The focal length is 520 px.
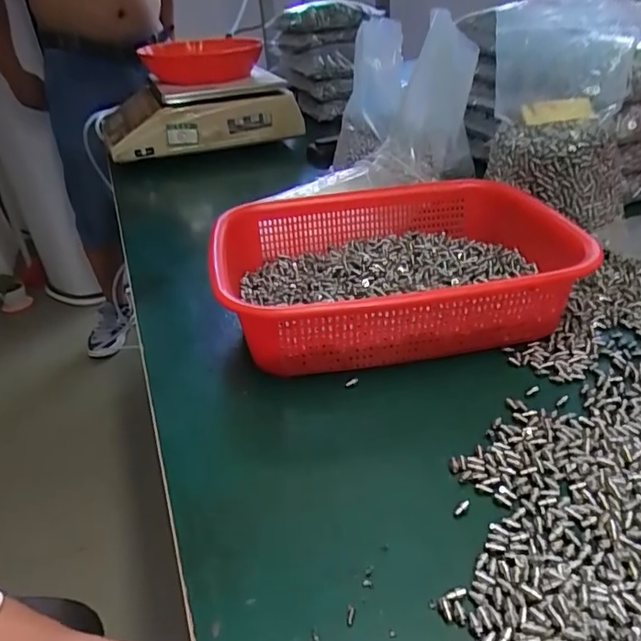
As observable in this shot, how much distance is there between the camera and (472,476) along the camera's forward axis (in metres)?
0.30

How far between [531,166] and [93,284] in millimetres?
2031

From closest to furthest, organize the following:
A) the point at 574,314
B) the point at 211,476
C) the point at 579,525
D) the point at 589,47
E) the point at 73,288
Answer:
the point at 579,525 < the point at 211,476 < the point at 574,314 < the point at 589,47 < the point at 73,288

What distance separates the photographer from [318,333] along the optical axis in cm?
36.5

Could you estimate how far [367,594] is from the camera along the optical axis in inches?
10.04

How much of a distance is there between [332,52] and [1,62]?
1273mm

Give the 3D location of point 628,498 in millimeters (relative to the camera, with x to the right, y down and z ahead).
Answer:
(165, 95, 281)

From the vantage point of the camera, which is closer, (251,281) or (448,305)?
(448,305)

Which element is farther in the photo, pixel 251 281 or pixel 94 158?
pixel 94 158

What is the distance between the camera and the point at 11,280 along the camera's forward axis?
241.6cm

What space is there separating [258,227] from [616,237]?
347 mm

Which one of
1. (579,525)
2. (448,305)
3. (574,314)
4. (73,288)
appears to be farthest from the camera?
(73,288)

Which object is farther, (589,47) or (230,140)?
(230,140)

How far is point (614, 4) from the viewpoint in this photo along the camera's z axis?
17.64 inches

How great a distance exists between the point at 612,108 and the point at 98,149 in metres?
1.42

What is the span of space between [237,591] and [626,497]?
0.21 meters

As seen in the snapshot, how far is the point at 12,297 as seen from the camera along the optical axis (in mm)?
2302

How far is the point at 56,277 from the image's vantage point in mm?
2355

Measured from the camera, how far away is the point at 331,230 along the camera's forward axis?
1.738 feet

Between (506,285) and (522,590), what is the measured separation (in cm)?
18.5

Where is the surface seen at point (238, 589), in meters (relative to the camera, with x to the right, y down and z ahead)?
(-0.041, 0.134, 0.260)

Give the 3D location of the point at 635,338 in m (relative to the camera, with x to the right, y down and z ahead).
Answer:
(0.245, 0.014, 0.406)

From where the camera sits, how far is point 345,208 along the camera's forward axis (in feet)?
1.70
